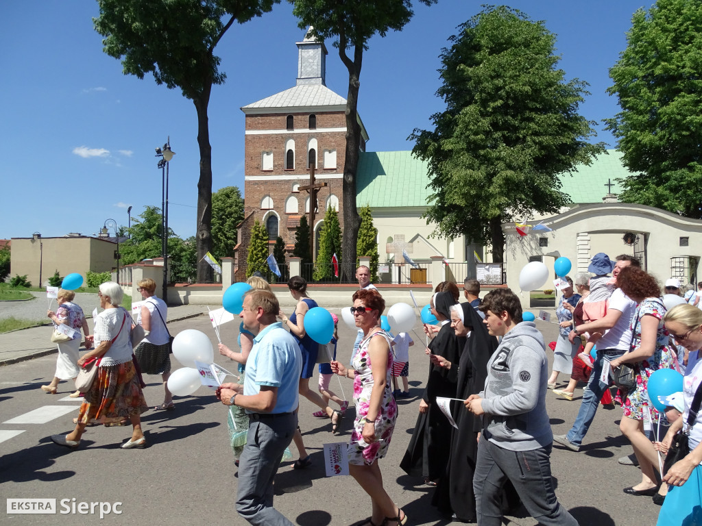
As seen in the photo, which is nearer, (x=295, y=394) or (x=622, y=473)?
(x=295, y=394)

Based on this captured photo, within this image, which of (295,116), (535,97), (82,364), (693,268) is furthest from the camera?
(295,116)

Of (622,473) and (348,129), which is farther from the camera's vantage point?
(348,129)

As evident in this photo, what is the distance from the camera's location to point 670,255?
2027 centimetres

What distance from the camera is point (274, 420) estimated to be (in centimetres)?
305

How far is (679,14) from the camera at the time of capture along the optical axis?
947 inches

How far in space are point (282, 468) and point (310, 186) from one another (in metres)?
23.3

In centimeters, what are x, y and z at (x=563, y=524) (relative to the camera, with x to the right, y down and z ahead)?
(116, 142, 272)

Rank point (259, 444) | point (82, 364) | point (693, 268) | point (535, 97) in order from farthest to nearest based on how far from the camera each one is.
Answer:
1. point (535, 97)
2. point (693, 268)
3. point (82, 364)
4. point (259, 444)

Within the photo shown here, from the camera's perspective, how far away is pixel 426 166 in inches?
1640

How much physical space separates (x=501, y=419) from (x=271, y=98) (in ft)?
131

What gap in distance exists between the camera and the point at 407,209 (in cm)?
3788

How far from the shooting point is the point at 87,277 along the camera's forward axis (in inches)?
2191

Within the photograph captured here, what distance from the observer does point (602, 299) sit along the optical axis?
5258 millimetres

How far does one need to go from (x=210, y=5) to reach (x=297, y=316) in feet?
80.5

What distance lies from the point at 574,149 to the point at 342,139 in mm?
17321

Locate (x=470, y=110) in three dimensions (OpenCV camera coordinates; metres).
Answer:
(5.69, -7.25, 23.83)

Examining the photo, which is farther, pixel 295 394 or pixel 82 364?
pixel 82 364

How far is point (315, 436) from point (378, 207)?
32.9m

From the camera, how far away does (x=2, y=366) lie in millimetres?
10102

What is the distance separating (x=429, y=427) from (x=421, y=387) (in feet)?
14.0

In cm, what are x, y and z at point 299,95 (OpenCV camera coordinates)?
(-409, -1326, 3966)

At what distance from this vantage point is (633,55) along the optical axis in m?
25.3
